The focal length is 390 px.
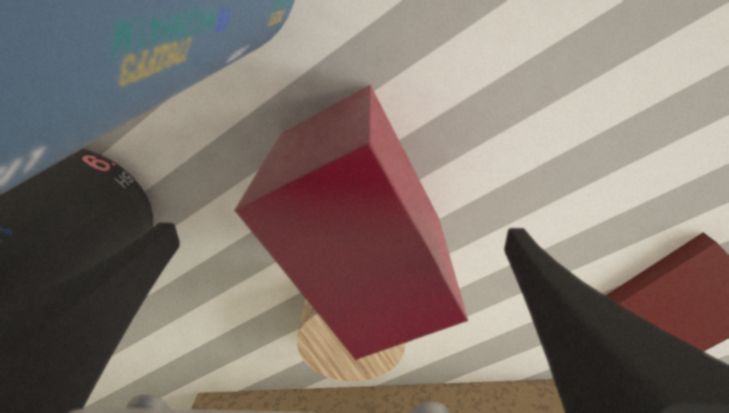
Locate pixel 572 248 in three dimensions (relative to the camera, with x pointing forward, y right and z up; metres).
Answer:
(0.175, 0.094, -0.019)

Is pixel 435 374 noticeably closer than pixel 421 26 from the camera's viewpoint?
No

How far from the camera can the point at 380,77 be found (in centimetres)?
13.9

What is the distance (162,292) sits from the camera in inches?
7.58

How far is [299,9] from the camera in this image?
128 mm

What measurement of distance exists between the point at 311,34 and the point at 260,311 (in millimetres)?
135

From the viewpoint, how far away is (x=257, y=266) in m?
0.183

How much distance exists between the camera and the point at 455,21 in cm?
12.9

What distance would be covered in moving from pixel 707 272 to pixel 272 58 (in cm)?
20.4

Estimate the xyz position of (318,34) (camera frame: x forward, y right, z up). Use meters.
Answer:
(0.132, -0.016, 0.059)

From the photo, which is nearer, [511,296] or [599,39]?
[599,39]

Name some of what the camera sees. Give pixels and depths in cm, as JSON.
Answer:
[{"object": "tile", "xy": [683, 292], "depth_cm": 17.7}, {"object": "block", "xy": [355, 228], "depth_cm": 10.0}]

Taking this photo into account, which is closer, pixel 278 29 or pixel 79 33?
pixel 79 33

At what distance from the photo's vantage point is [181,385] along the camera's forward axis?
22.9 centimetres

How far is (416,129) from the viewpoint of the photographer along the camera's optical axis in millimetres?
148

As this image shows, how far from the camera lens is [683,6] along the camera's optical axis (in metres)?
0.126

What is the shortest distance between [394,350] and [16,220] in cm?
14.5

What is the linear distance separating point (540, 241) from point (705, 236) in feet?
0.227
